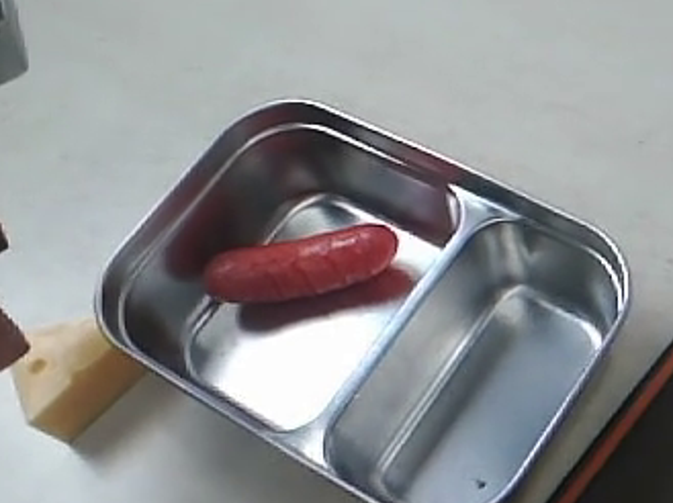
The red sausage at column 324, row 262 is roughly 1.1in across.
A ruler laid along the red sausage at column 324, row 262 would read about 3.8in.
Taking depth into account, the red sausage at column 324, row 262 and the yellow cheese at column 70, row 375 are 5.0in apart.
